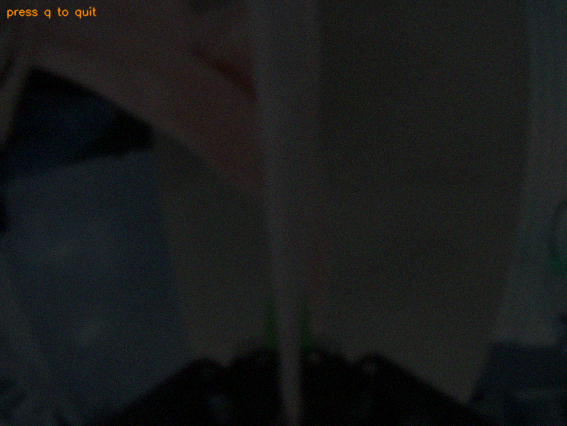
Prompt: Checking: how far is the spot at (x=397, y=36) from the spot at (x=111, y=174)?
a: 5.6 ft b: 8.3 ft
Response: a

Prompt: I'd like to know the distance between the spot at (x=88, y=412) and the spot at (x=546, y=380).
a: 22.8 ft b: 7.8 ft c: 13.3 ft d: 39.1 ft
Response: c

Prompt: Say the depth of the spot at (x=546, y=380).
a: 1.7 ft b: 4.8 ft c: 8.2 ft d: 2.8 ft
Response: b

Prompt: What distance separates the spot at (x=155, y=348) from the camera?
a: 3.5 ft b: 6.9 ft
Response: b

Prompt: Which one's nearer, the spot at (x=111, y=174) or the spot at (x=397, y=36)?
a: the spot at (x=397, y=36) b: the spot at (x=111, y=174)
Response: a

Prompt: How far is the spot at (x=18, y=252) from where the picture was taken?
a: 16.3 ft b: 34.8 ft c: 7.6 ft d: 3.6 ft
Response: c

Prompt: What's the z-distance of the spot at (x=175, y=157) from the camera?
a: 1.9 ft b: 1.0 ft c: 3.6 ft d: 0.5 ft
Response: a

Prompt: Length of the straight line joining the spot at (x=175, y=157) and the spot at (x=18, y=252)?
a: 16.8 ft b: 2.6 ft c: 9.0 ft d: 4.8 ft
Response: c

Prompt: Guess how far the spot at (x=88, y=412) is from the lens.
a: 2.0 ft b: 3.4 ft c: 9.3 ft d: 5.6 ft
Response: c

